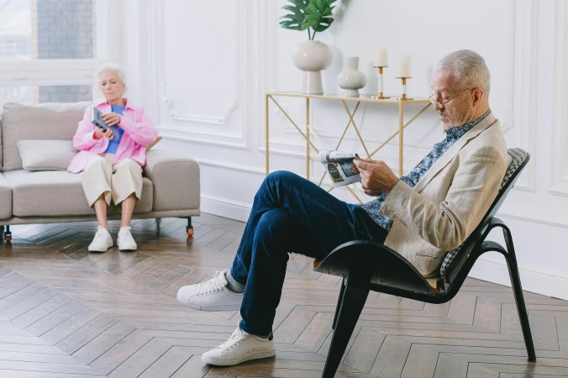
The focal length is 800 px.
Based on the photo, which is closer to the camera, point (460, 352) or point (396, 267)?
point (396, 267)

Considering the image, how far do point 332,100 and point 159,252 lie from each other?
139cm

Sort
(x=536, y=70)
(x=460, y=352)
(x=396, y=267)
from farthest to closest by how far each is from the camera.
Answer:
(x=536, y=70)
(x=460, y=352)
(x=396, y=267)

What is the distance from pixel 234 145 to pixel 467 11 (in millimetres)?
2077

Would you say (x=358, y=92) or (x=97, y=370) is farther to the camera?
(x=358, y=92)

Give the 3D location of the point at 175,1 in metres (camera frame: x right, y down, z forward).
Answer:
(-0.82, -1.41, 5.98)

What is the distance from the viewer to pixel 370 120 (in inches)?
183

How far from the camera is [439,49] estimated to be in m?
4.23

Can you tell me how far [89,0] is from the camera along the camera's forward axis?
6.44 m

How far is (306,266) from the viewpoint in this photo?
439 centimetres

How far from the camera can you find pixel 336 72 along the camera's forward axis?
4.84 m

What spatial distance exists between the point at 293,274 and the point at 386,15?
5.05ft

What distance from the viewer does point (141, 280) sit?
408cm

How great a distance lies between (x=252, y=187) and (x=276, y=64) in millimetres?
863

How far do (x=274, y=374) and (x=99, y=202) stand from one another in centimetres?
222

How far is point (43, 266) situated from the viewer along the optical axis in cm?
431

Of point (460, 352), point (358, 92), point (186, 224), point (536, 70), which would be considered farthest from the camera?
point (186, 224)

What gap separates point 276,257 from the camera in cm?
280

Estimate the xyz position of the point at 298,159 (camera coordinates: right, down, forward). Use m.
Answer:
(0.09, -0.19, 5.12)

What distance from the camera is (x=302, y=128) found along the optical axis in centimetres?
508

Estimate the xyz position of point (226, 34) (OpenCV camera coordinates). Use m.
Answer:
(-0.40, -1.08, 5.60)

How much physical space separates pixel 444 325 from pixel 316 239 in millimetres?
892

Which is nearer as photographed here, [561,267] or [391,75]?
[561,267]
